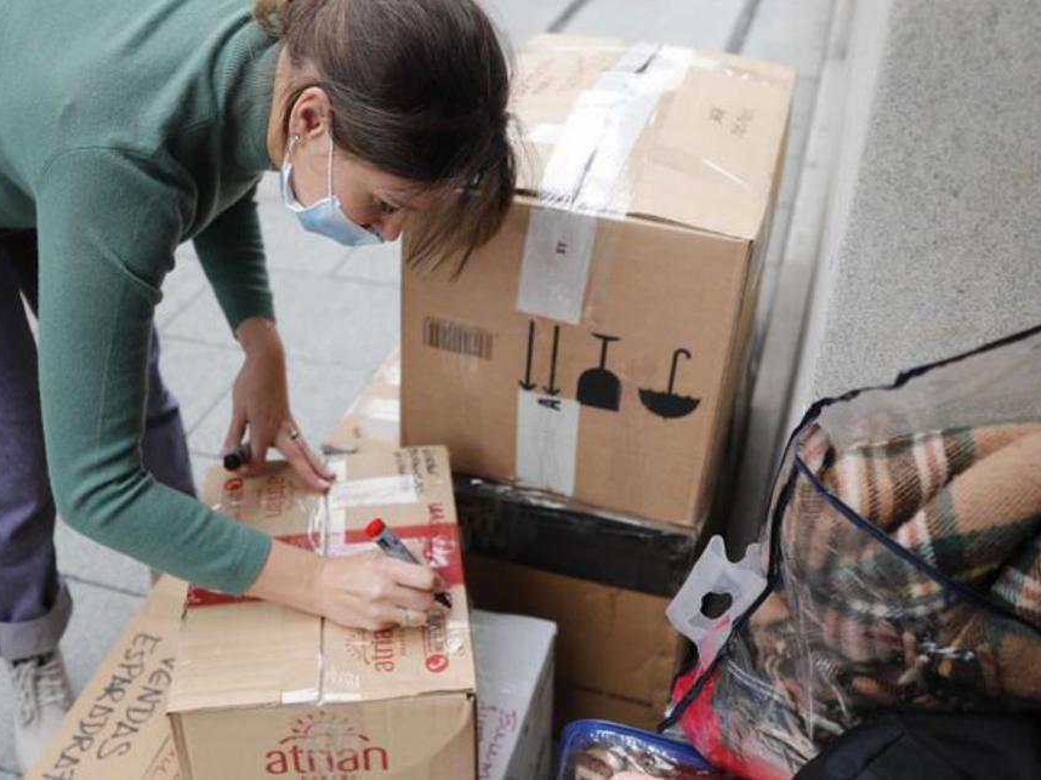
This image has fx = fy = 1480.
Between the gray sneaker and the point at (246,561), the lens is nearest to the point at (246,561).
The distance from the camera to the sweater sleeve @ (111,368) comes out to 1.31 meters.
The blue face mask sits 1.35 meters from the camera.
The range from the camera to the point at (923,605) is 1.17 meters.
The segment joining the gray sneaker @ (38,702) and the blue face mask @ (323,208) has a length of 0.88 meters.
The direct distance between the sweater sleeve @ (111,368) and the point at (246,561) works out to 0.23 meters.
